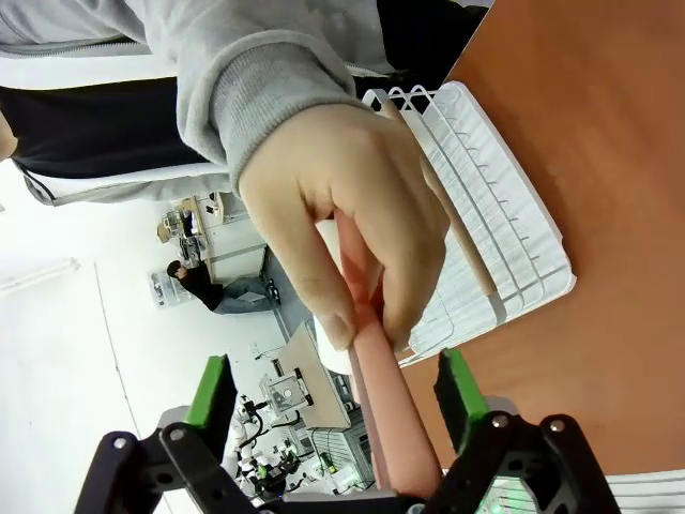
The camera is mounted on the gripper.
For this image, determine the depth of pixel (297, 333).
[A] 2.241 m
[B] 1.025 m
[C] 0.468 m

A

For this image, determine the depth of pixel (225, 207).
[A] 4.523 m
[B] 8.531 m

A

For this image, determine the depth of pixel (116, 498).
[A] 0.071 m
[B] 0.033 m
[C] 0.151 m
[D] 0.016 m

A

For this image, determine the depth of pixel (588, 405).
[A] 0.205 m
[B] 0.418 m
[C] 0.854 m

B

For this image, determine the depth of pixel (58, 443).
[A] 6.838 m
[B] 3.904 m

B

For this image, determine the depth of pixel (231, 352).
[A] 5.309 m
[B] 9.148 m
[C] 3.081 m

A

